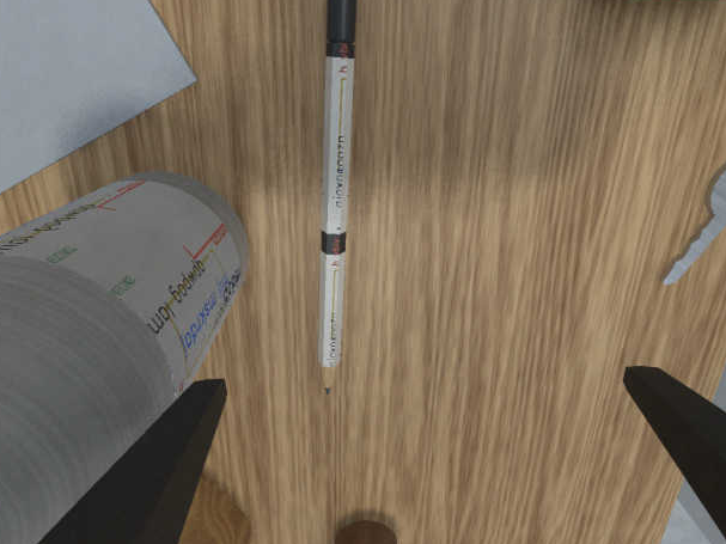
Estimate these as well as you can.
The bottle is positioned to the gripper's left.
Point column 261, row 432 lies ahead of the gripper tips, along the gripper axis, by 0.080 m.
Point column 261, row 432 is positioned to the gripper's left.
